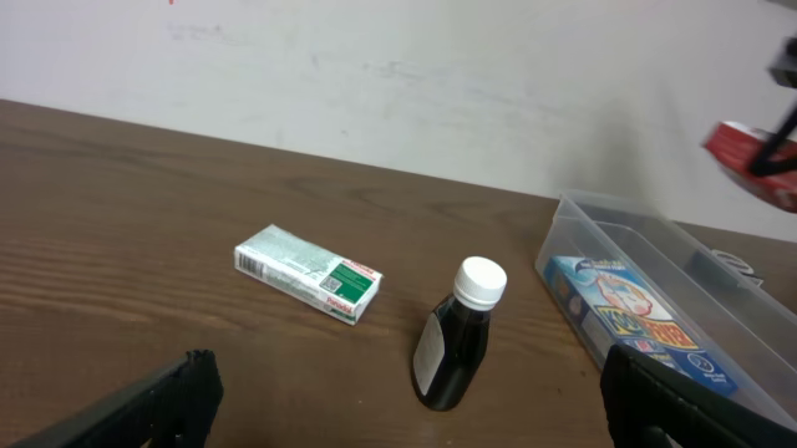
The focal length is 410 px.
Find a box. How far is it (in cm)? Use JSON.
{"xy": [306, 273], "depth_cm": 33.8}
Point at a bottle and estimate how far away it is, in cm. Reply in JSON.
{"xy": [455, 336], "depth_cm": 25.9}
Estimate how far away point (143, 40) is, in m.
0.498
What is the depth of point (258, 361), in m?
0.288
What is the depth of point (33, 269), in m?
0.309
